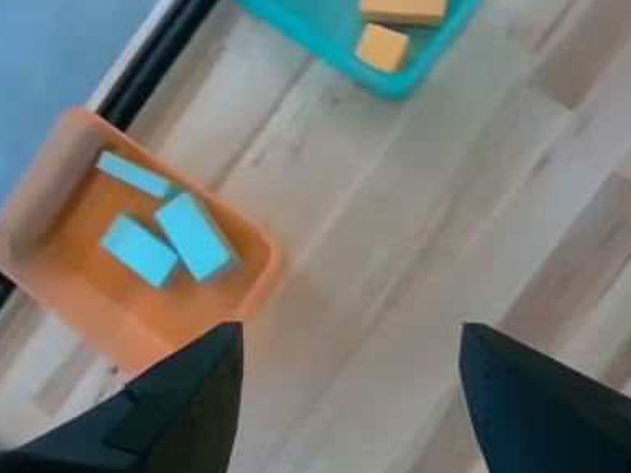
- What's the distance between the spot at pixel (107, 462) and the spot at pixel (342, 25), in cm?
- approximately 40.3cm
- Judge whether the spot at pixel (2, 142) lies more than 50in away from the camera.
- yes
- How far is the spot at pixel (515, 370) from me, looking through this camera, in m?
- approximately 0.084m
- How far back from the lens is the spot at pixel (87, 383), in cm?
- approximately 41.1cm
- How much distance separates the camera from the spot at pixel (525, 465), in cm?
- approximately 8.2cm
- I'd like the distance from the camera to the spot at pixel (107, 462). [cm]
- approximately 5.4cm
